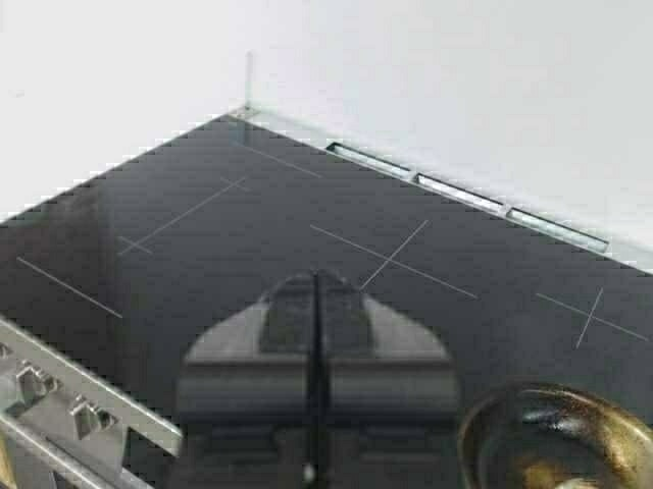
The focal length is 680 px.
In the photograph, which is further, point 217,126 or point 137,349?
point 217,126

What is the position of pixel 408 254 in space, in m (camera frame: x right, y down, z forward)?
(0.097, -0.016, 0.823)

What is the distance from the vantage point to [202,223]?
2.758 ft

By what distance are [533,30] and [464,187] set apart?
0.23m

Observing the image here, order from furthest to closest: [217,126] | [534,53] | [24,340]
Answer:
[217,126] > [534,53] > [24,340]

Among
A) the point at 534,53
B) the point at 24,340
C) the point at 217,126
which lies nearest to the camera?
the point at 24,340

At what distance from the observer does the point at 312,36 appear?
38.97 inches

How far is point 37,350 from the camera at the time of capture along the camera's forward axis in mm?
640

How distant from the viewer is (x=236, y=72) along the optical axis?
3.609 ft

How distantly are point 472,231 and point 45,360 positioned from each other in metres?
0.53

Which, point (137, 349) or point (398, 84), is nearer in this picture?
point (137, 349)

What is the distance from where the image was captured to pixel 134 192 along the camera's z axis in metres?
0.88

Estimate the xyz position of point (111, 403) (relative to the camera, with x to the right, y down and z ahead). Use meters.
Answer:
(-0.194, 0.122, 0.608)

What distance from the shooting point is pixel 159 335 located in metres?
0.67

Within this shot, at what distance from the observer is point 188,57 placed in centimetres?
114.2

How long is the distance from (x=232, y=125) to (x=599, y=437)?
70.1 centimetres

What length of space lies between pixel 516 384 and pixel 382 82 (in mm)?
513

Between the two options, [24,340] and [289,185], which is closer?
[24,340]

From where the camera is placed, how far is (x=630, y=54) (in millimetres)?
771

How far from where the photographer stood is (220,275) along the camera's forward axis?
0.76 m

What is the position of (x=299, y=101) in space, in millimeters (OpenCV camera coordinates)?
(-45, -259, 1059)

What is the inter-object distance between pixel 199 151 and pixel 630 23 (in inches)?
22.83

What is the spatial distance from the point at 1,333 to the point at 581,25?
2.330 ft
